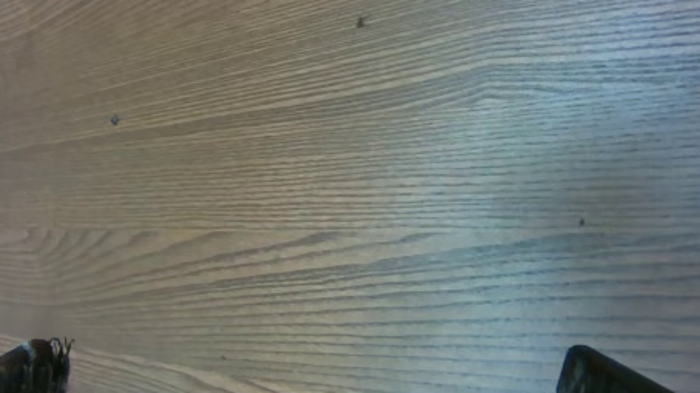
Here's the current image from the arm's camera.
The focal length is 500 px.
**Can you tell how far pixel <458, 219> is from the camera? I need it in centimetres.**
Approximately 32.0 cm.

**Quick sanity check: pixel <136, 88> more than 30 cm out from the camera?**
Yes

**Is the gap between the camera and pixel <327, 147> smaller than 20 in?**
Yes

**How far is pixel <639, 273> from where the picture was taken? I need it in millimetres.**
Pixel <639, 273> sits about 280 mm away.

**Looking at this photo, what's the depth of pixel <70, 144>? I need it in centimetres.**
Around 48.2 cm.

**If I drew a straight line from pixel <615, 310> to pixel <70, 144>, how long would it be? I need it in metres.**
Approximately 0.483 m.

